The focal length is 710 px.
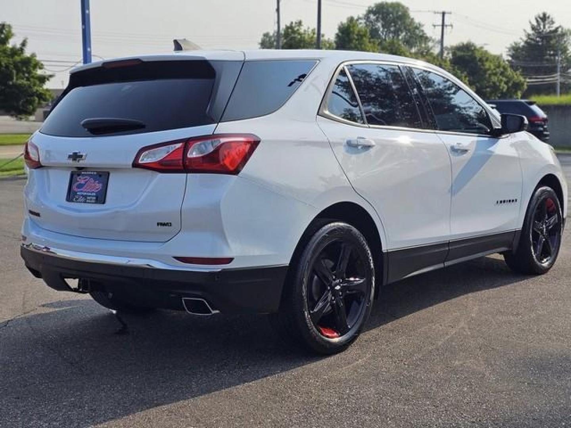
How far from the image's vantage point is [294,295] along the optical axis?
4012 millimetres

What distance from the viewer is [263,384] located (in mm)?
3865

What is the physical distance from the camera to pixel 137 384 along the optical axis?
153 inches

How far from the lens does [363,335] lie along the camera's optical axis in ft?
15.5

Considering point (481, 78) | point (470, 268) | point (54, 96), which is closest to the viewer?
point (470, 268)

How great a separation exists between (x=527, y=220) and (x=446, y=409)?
123 inches

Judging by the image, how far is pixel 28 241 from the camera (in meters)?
4.37

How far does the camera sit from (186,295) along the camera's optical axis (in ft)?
12.2

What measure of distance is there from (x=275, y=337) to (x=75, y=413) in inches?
61.3

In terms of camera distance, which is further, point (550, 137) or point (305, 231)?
point (550, 137)

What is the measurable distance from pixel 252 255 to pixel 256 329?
126 cm

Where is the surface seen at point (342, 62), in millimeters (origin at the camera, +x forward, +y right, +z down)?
(4605, 374, -990)

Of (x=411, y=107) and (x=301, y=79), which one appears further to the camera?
(x=411, y=107)

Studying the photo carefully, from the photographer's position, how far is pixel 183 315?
5309mm

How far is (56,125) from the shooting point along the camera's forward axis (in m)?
4.41

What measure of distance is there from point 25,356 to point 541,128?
61.5 ft

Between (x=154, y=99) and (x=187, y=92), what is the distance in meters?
0.21

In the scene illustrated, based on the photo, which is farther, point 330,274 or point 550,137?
point 550,137

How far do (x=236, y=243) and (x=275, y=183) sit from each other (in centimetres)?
40

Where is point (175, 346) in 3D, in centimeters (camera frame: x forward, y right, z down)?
(454, -71, 86)

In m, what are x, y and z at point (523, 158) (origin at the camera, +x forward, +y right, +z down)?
(6.07, 2.05, -0.48)

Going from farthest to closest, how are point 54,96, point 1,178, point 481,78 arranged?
point 481,78 → point 54,96 → point 1,178

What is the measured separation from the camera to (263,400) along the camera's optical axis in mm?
3637
